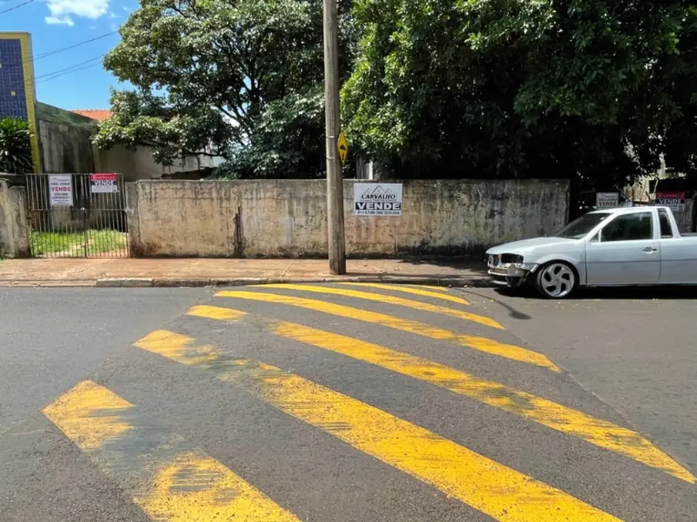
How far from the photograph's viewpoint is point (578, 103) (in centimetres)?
881

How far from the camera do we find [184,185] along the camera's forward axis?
41.5 feet

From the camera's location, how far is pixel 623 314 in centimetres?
744

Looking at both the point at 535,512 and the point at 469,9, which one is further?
the point at 469,9

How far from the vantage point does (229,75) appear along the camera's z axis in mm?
17406

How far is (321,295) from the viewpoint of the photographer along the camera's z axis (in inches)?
340

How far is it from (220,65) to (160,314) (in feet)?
39.5

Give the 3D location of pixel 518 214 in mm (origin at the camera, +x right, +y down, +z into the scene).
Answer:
(3939, -1074, 12430)

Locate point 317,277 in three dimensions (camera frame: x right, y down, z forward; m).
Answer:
(-0.62, 0.32, 10.52)

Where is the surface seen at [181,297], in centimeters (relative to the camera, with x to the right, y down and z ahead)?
(-278, 61, 888)

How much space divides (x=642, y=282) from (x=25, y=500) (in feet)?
28.2

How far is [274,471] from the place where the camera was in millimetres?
3266

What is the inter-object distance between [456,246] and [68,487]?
10498 millimetres

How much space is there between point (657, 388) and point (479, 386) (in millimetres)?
1550

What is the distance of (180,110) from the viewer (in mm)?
17578

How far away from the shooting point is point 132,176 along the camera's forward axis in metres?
22.8

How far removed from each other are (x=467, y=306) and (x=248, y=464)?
5379 millimetres

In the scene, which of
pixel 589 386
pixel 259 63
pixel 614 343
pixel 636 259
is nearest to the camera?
pixel 589 386

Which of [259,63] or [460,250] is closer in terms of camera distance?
[460,250]

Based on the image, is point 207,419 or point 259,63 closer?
point 207,419

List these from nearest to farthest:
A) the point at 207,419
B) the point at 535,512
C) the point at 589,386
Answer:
the point at 535,512 < the point at 207,419 < the point at 589,386

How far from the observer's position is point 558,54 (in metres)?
9.32

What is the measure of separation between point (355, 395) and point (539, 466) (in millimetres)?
1574
